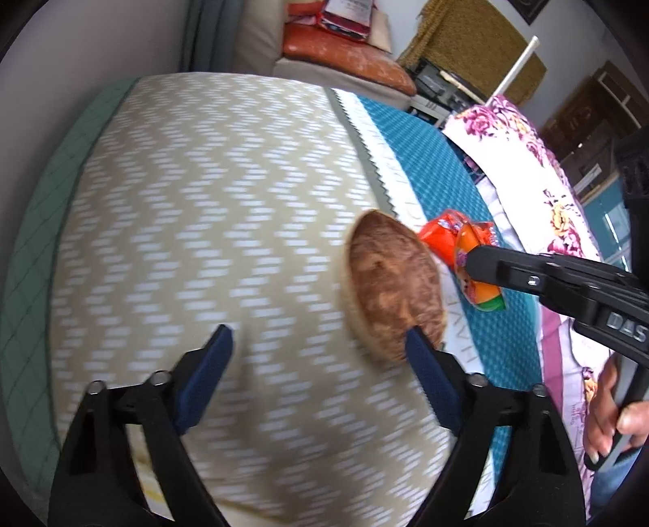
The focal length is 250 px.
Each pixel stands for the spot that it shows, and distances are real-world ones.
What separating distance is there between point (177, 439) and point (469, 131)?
0.941 meters

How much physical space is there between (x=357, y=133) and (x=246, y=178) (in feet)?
0.539

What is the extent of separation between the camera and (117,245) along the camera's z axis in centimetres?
13.1

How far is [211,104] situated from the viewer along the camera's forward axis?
0.221 m

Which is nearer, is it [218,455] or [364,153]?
[218,455]

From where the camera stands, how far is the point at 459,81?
43.03 inches

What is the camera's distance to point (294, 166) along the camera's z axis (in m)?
0.214

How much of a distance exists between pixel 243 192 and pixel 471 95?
1648mm

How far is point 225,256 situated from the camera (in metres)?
0.157

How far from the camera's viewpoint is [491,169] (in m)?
0.571

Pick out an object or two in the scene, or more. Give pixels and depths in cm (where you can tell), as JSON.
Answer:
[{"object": "floral pink pillow", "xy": [523, 149]}, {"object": "beige zigzag bedspread", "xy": [202, 202], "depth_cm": 16.7}]

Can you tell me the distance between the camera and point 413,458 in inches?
5.21

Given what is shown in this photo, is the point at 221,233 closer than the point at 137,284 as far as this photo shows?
No

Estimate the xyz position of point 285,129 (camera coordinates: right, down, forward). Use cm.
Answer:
(-3.3, -14.0, 23.3)

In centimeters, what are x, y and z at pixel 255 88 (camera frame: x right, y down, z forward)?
(-8.0, -22.6, 25.8)

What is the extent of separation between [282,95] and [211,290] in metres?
0.267

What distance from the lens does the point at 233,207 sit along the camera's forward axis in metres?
0.174

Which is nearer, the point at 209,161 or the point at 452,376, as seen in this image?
the point at 452,376
